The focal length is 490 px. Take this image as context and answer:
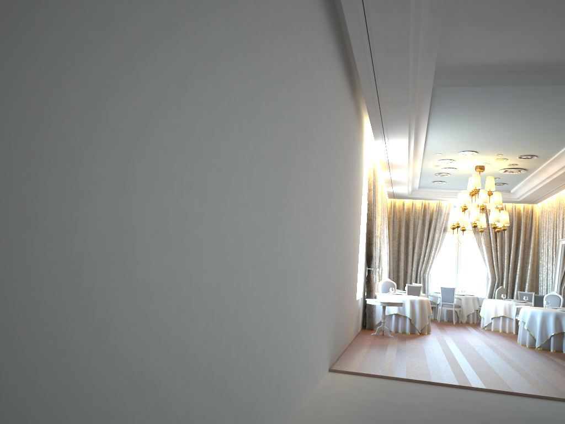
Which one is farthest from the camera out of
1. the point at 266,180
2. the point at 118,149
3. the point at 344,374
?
the point at 344,374

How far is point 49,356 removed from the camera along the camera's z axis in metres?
1.40

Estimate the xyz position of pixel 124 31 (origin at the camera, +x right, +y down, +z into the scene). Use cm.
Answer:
(-54, -62, 169)

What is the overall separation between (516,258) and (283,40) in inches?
616

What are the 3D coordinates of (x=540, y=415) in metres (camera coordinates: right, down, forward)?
(2.81, 2.21, 5.33)

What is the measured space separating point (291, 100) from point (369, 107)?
4.37 meters

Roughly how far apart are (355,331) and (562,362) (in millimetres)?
3806

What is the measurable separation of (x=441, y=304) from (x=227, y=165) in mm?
13600

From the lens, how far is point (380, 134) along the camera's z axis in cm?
961

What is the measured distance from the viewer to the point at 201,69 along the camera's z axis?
2305 mm

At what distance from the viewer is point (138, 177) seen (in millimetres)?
1815

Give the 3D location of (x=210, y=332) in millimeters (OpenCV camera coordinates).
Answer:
(-376, 630, 2557)

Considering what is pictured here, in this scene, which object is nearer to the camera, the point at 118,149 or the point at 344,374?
the point at 118,149

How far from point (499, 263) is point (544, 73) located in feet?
35.0

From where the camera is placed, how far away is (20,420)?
130cm

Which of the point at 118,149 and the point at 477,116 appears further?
the point at 477,116

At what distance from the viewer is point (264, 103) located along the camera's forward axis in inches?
129

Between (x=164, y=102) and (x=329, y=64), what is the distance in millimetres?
4044

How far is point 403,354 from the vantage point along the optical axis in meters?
8.42

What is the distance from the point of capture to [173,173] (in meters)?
2.08

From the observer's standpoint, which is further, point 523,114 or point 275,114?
point 523,114

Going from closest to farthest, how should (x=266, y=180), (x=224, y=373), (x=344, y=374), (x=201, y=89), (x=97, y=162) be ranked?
(x=97, y=162)
(x=201, y=89)
(x=224, y=373)
(x=266, y=180)
(x=344, y=374)

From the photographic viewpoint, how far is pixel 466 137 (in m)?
10.3
